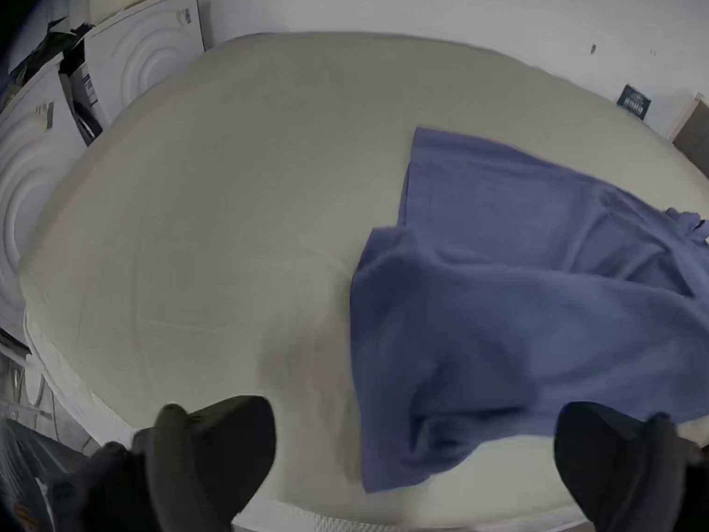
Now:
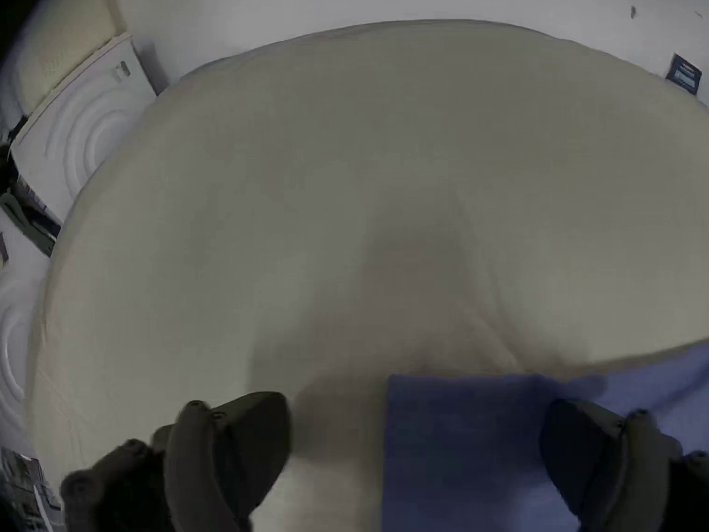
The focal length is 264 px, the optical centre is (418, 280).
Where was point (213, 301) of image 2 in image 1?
[339, 116]
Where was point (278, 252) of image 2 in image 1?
[373, 108]
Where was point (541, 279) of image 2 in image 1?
[476, 130]
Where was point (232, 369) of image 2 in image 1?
[352, 130]
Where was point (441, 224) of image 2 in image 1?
[440, 113]
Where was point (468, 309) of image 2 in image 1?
[449, 129]
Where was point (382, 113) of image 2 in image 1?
[413, 82]
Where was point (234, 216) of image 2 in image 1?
[344, 98]
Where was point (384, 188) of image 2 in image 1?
[417, 102]
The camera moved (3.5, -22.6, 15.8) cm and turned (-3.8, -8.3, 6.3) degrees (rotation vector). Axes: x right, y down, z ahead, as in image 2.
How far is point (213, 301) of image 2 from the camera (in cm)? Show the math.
In image 1: (339, 116)
Lens distortion: too large to triangulate
Estimated depth ≈ 12.1 cm
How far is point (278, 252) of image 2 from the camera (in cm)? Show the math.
In image 1: (373, 108)
Lens distortion: too large to triangulate
Estimated depth ≈ 13.4 cm
